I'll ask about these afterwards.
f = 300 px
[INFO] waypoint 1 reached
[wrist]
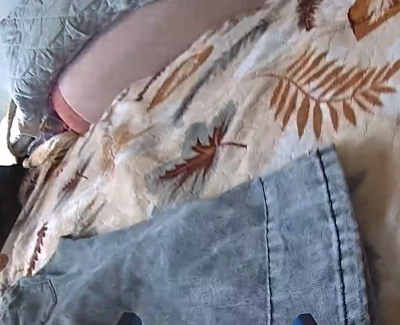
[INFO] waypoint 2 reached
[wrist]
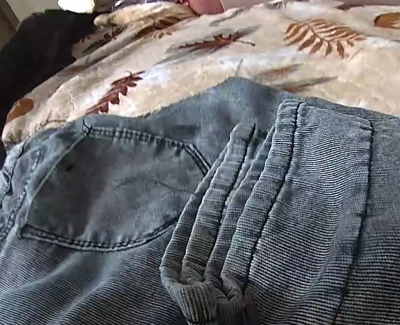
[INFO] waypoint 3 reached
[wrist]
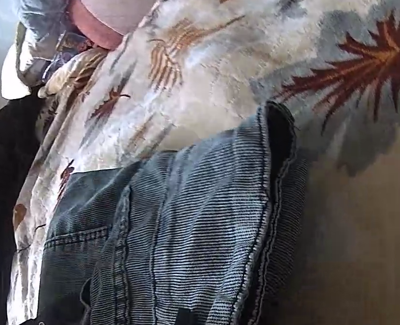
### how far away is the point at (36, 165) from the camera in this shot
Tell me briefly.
The scene depth at the point at (36, 165) is 60.7 centimetres.

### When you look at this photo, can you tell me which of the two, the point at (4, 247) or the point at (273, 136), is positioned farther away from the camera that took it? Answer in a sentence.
Between the point at (273, 136) and the point at (4, 247), the one that lies farther from the camera is the point at (4, 247).

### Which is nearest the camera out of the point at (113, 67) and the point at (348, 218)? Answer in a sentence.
Of the point at (113, 67) and the point at (348, 218), nearest the camera position is the point at (348, 218).

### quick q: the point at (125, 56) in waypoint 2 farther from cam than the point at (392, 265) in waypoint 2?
yes

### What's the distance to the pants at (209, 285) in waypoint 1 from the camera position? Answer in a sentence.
The range from the camera to the pants at (209, 285) in waypoint 1 is 20.6 centimetres.

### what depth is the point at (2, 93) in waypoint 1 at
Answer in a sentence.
The camera sees the point at (2, 93) in waypoint 1 at a depth of 107.0 centimetres.

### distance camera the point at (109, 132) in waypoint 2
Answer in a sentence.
The point at (109, 132) in waypoint 2 lies at roughly 23.5 centimetres from the camera.

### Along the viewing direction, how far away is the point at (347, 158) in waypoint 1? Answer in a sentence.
From the lens, the point at (347, 158) in waypoint 1 is about 21.2 centimetres away.

